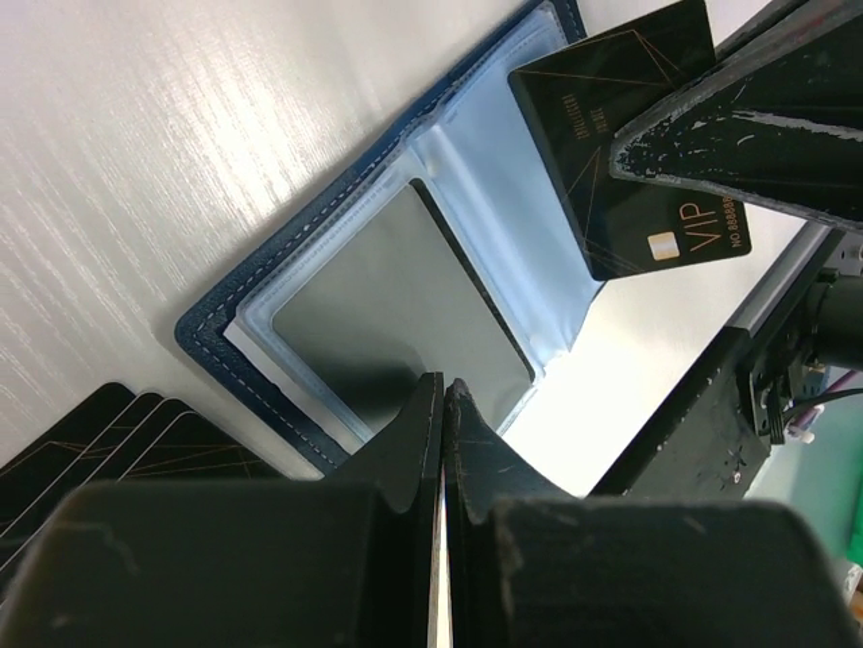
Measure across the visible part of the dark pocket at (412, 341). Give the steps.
Physical size: about 5.3 cm
Opposite edges: (347, 403), (474, 284)
Size in the image = sqrt((474 - 347)^2 + (403 - 284)^2) = 174 px
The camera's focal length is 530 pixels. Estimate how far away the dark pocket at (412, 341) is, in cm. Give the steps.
Distance from the camera = focal length * physical size / size in the image = 530 * 5.3 / 174 = 16.1 cm
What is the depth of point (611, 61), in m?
0.146
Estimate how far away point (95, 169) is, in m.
0.103
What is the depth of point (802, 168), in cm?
13.8
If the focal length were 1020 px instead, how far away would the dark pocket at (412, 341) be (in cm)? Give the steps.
Distance from the camera = focal length * physical size / size in the image = 1020 * 5.3 / 174 = 31.1 cm
